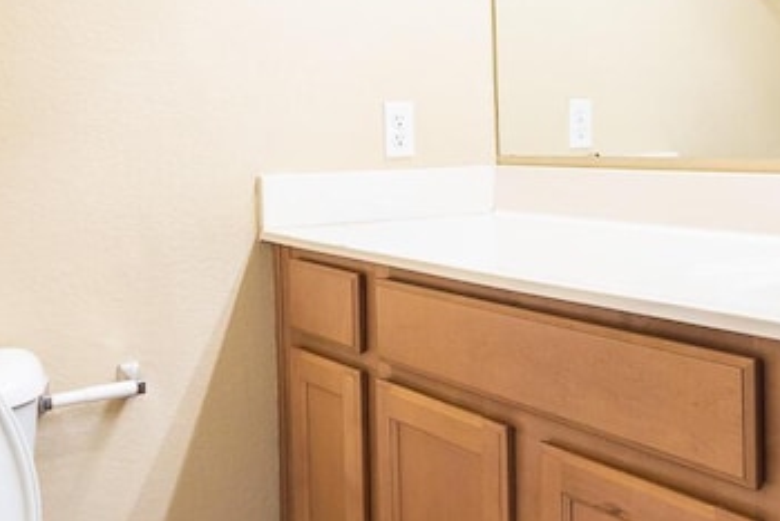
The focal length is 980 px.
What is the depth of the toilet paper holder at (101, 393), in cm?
155.3
